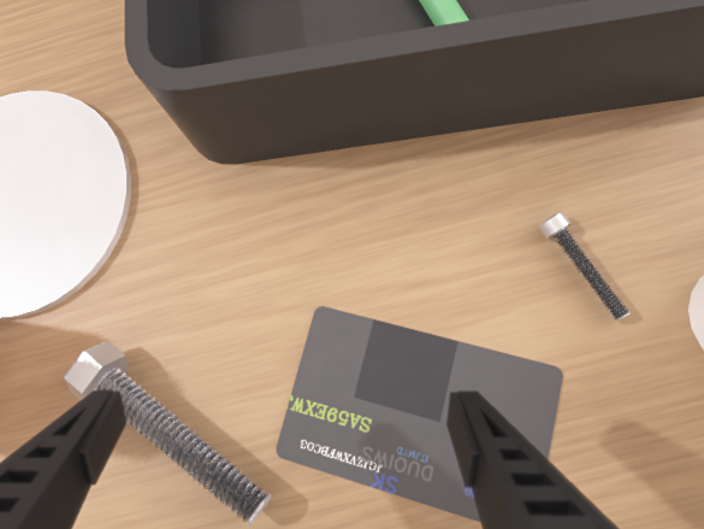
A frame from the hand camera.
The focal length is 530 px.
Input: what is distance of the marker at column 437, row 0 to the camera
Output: 0.202 m.
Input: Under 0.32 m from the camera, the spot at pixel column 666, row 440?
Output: Yes.
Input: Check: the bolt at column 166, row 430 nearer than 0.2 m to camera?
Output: Yes.
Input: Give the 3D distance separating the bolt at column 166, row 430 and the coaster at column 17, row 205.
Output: 0.113 m.
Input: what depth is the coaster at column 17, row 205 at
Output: 0.206 m.
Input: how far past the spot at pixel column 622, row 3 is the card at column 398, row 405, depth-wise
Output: 0.029 m.
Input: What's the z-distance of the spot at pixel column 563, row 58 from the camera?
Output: 0.165 m.
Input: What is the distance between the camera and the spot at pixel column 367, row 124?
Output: 0.190 m.
